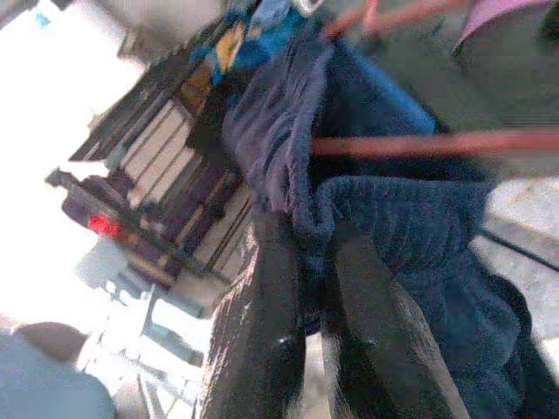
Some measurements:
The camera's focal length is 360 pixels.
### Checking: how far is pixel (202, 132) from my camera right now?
Somewhere near 90.3 cm.

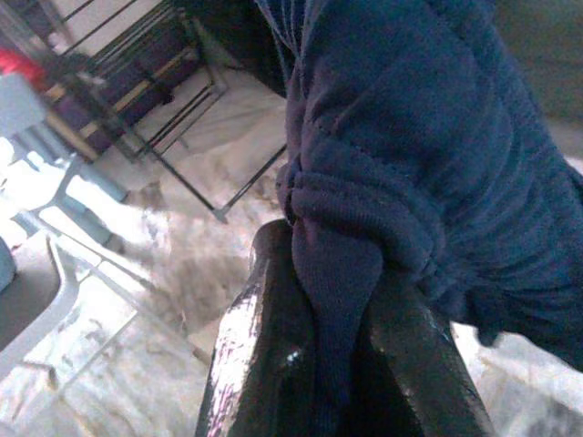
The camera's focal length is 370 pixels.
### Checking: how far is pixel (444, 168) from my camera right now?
Somewhere near 7.3 cm.

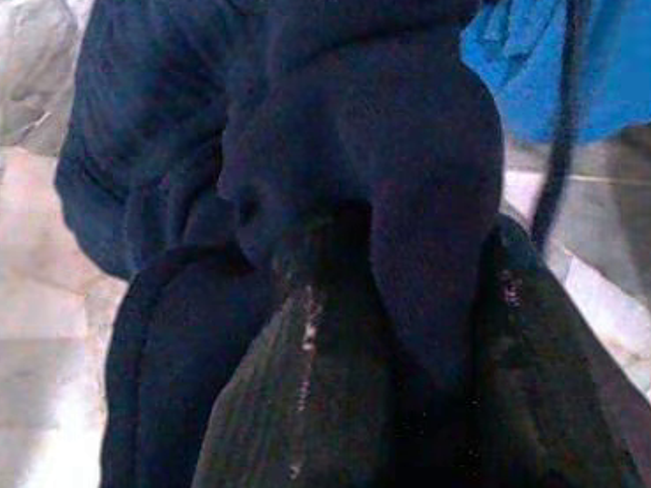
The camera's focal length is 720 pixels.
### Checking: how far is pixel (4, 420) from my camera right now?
Somewhere near 91.2 cm.

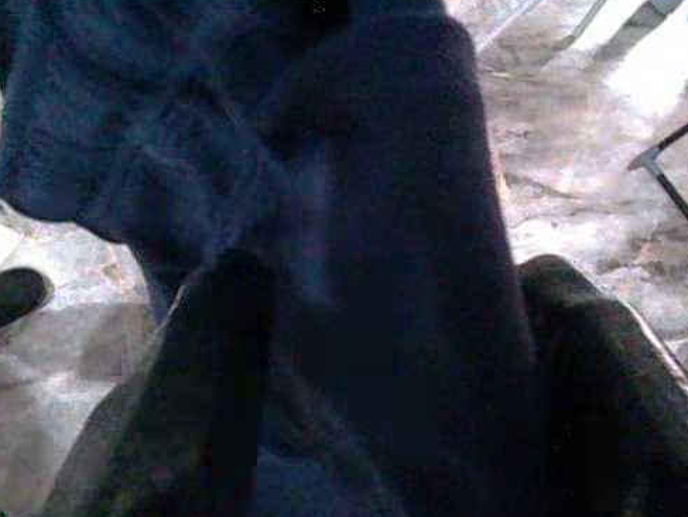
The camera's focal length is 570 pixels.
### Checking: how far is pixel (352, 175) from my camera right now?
Somewhere near 7.7 cm.

